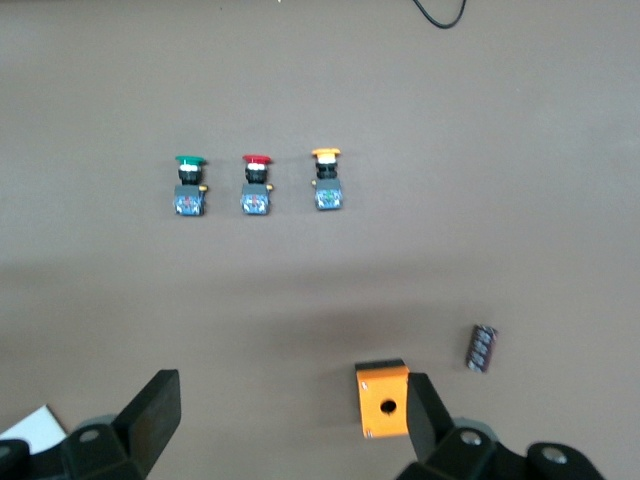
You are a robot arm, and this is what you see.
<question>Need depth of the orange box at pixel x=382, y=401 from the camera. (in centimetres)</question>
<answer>It's 51 centimetres away.</answer>
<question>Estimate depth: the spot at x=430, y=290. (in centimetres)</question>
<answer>Depth: 56 centimetres.</answer>
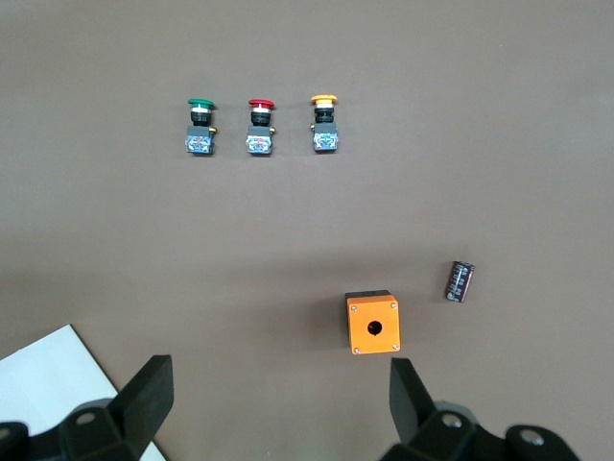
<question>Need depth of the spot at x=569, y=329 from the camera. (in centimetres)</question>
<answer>It's 62 centimetres away.</answer>
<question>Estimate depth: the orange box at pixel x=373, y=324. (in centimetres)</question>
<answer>Depth: 56 centimetres.</answer>
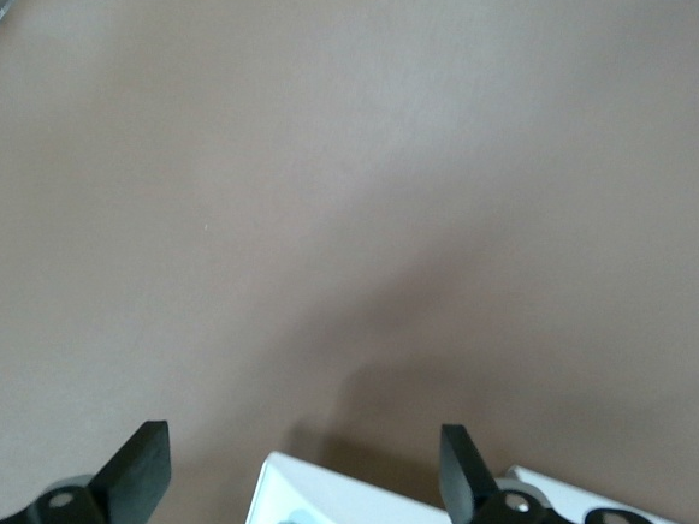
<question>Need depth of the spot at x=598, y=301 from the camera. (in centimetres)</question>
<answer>It's 37 centimetres away.</answer>
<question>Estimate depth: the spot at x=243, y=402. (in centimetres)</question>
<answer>Depth: 42 centimetres.</answer>
